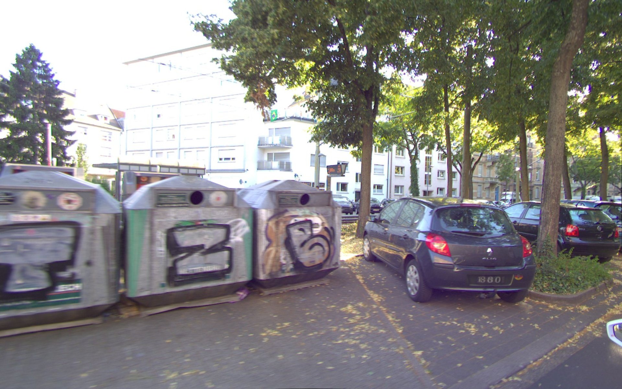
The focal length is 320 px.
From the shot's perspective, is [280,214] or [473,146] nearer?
[280,214]

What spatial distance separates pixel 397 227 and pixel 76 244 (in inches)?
178

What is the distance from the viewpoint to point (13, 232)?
9.89ft

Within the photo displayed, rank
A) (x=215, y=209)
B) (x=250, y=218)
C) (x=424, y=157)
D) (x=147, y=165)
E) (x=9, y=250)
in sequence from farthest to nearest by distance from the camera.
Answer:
(x=424, y=157) > (x=147, y=165) > (x=250, y=218) > (x=215, y=209) > (x=9, y=250)

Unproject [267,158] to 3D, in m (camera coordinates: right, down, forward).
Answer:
(-5.83, -4.64, 40.28)

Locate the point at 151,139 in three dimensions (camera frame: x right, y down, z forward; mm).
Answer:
(-22146, -7518, 43566)

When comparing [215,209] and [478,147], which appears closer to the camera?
[215,209]

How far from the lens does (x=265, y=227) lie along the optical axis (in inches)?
174

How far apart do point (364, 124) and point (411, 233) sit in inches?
203

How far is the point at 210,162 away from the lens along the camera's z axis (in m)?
39.1

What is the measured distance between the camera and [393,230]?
537 cm

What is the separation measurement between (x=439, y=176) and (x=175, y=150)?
41387 mm

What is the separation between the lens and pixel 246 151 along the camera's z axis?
37.5 m

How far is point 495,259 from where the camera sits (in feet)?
14.2

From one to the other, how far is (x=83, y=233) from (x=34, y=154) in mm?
35664

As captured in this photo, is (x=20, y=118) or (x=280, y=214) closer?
(x=280, y=214)

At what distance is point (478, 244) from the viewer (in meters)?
4.29

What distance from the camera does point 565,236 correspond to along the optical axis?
7.78 m

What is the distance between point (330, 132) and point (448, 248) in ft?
20.0

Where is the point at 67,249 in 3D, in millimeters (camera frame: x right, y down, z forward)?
(-2511, 511, 3255)

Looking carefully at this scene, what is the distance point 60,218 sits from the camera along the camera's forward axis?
126 inches

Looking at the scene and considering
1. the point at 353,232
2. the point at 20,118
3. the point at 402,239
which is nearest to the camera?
the point at 402,239

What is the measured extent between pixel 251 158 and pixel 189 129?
9.51 meters
